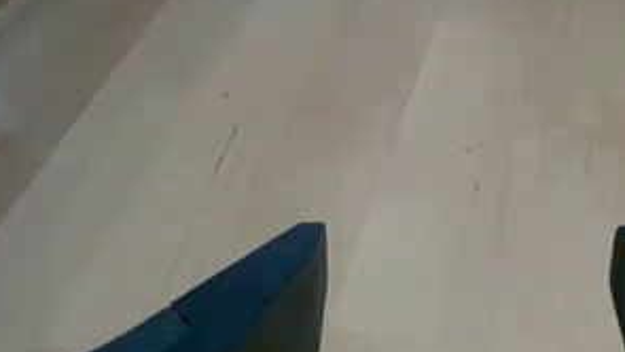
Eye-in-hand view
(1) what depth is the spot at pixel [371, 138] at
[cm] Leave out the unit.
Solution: 27.5
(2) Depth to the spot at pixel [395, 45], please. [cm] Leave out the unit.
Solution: 30.6
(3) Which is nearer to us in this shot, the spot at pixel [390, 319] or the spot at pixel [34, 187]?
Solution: spot at pixel [390, 319]
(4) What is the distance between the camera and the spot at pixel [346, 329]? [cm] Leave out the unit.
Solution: 22.6
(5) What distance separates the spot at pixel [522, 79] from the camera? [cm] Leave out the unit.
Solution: 28.0
